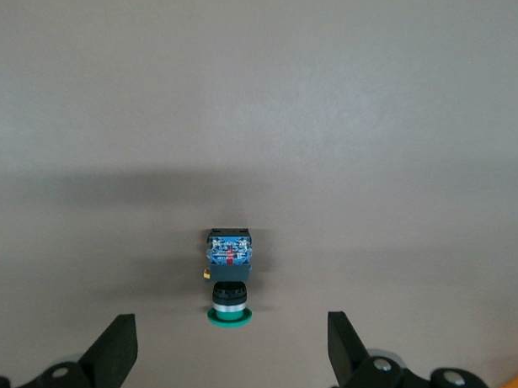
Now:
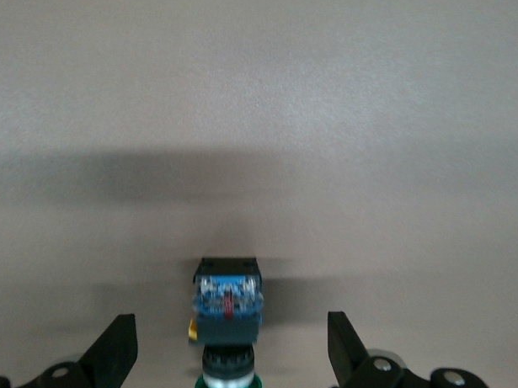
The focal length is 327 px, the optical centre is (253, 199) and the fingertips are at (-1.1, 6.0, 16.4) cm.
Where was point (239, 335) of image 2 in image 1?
[237, 275]
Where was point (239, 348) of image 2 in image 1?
[237, 283]
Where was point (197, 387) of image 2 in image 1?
[209, 314]
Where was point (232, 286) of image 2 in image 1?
[232, 242]
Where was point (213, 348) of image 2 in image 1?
[220, 284]
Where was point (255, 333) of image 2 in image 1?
[247, 274]
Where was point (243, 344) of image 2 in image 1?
[239, 281]
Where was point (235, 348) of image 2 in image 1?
[234, 283]
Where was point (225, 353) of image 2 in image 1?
[227, 288]
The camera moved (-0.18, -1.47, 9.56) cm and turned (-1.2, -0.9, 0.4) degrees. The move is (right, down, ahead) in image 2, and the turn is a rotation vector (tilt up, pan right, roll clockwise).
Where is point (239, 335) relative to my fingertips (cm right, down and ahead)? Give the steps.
Match in image 1: (237, 275)
Lens distortion: small
With the camera's turn undone = (237, 275) rotated by (1.2, 0.9, -0.4) degrees = (243, 268)
Shift in y = 268 − 335 = -67 px
Pixels from centre = 268 − 199 = 69 px
Depth = (focal length × move down − pixels from centre × move ahead) / shift = (327 × (-1.47) − 69 × 9.56) / (-67) = (-480.69 − 659.64) / (-67) = -1140.33 / (-67) = 17.0 cm
Right of the camera = (x − centre x) × depth / focal length = (239 − 253) × 17.0 / 327 = -0.7 cm
Down from the camera = (y − centre y) × depth / focal length = (335 − 199) × 17.0 / 327 = 7.1 cm
Offset = (right, down, depth) − fingertips = (-0.7, 7.1, 17.0) − (-1.1, 6.0, 16.4) = (0.4, 1.1, 0.6) cm
Between the fingers? maybe
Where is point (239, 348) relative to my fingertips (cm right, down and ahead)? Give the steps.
Match in image 1: (237, 283)
Lens distortion: small
With the camera's turn undone = (237, 283) rotated by (1.2, 0.9, -0.4) degrees = (243, 276)
Shift in y = 276 − 348 = -72 px
Pixels from centre = 276 − 199 = 77 px
Depth = (focal length × move down − pixels from centre × move ahead) / shift = (327 × (-1.47) − 77 × 9.56) / (-72) = (-480.69 − 736.12) / (-72) = -1216.81 / (-72) = 16.9 cm
Right of the camera = (x − centre x) × depth / focal length = (239 − 253) × 16.9 / 327 = -0.7 cm
Down from the camera = (y − centre y) × depth / focal length = (348 − 199) × 16.9 / 327 = 7.7 cm
Offset = (right, down, depth) − fingertips = (-0.7, 7.7, 16.9) − (-1.1, 6.0, 16.4) = (0.4, 1.7, 0.5) cm
Between the fingers? maybe
